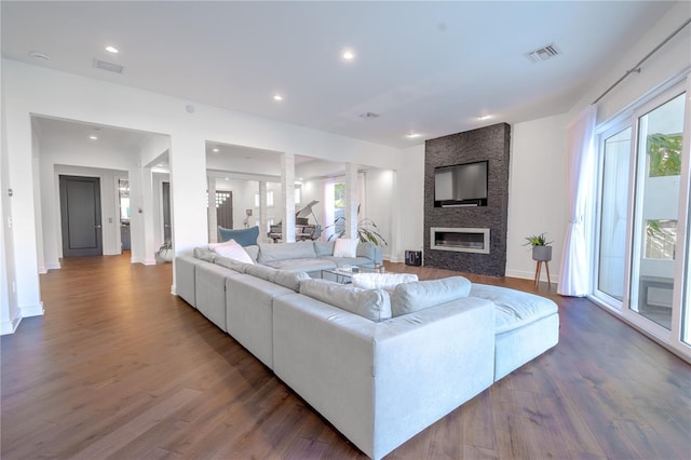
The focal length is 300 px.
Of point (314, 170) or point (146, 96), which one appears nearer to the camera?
point (146, 96)

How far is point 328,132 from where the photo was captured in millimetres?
6258

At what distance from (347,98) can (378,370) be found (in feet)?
13.1

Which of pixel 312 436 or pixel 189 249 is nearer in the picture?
pixel 312 436

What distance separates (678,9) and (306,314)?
12.4 ft

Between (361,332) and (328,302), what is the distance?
1.63 feet

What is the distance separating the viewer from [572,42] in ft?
9.79

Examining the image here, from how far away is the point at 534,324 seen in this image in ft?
7.92

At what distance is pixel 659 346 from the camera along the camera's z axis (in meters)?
2.71

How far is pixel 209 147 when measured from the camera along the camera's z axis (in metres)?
6.73

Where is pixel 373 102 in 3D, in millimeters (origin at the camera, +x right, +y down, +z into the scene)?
(417, -1938, 4551)

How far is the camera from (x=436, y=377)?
164 centimetres

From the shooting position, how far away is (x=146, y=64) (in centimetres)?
338

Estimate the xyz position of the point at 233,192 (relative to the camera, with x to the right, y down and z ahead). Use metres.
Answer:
(-4.49, -1.50, 12.09)

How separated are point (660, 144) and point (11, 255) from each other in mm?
6840

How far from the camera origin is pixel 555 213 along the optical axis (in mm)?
5281

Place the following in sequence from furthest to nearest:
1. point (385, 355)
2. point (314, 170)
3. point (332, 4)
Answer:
1. point (314, 170)
2. point (332, 4)
3. point (385, 355)

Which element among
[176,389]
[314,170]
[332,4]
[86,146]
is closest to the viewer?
[176,389]

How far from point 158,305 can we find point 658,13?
6012mm

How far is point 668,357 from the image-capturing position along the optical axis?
2488 millimetres

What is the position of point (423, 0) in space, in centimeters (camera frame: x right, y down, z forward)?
(62, -181, 238)

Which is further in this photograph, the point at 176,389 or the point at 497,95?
the point at 497,95

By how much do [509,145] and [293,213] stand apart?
436 cm
